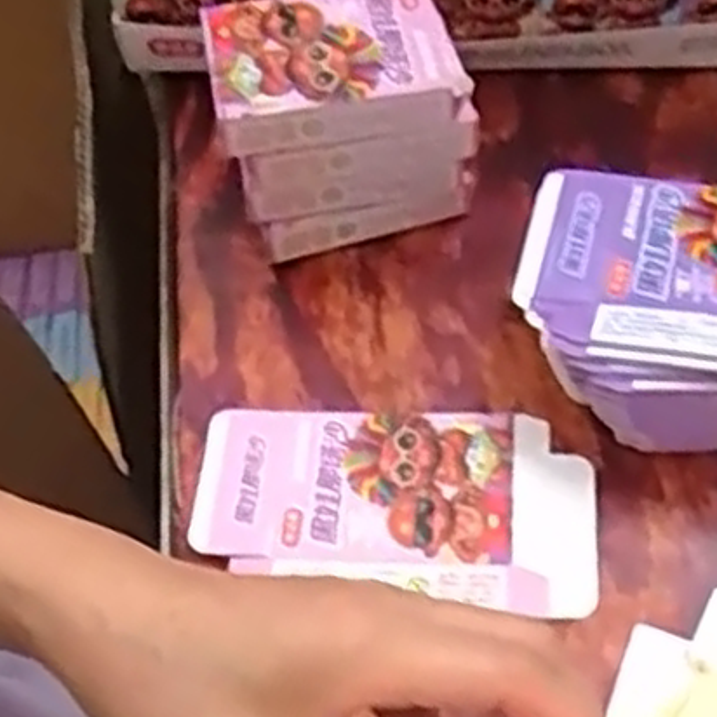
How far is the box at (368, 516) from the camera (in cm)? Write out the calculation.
Edge pixels: (199, 468), (596, 529)
Actual span ≈ 15.3 cm
Span in the image = √((596 − 199)² + (529 − 468)²) = 402 px
Focal length ≈ 1170 px
Depth = focal length × actual span / span in the image = 1170 × 15.3 / 402 = 44.5 cm
